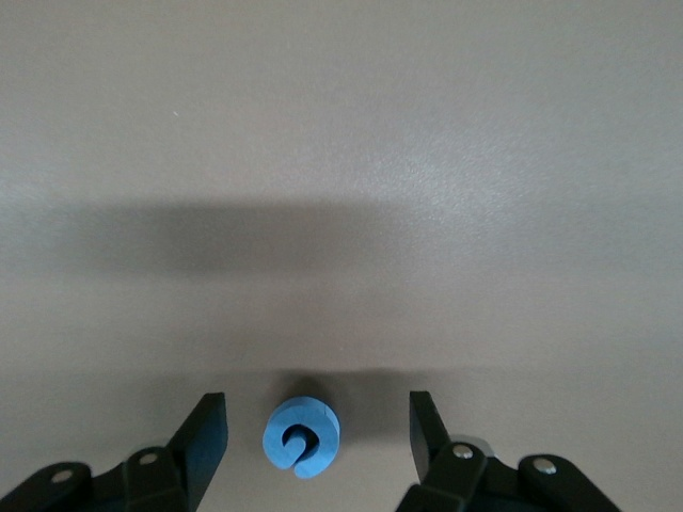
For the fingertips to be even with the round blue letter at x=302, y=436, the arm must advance 0.7 centimeters.
